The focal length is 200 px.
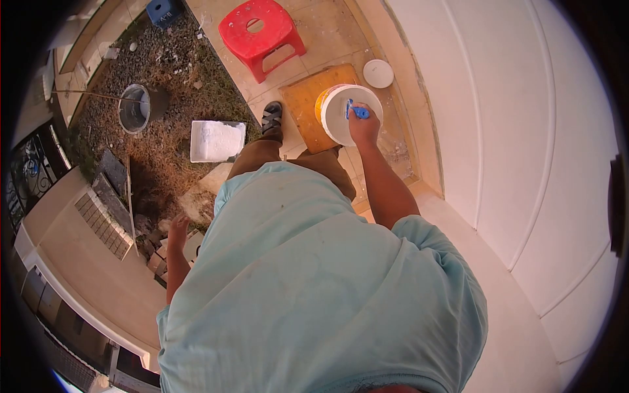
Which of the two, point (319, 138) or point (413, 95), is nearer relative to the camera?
point (319, 138)

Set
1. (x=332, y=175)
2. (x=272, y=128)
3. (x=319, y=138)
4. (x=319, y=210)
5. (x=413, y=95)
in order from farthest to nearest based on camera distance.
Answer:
(x=272, y=128), (x=413, y=95), (x=319, y=138), (x=332, y=175), (x=319, y=210)

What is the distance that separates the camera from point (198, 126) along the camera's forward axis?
1066mm

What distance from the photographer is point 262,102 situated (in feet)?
3.30

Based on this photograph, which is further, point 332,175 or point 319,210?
point 332,175

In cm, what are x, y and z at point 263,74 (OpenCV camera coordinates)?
(-25.7, -64.0, 81.5)

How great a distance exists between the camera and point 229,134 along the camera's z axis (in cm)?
114.1

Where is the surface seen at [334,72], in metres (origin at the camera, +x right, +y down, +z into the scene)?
(0.068, -0.462, 0.596)

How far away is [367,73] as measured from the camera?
94.7 cm

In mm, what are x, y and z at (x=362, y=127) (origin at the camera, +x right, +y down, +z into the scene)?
(115, -191, 463)

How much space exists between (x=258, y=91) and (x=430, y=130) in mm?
960

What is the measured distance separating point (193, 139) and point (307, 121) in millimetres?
832

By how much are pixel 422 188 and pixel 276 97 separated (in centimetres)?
113.1

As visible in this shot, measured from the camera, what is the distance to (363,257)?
0.608ft

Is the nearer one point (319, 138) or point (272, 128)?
point (319, 138)

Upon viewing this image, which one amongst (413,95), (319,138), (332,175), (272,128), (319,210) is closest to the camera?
(319,210)

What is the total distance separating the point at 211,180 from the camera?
1290 mm

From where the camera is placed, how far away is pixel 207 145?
3.736 ft

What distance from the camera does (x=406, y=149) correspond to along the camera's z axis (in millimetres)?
1278

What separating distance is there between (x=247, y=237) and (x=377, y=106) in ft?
1.70

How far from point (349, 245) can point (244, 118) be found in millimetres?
1167

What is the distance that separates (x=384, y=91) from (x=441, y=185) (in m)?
0.68

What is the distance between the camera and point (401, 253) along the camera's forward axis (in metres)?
0.19
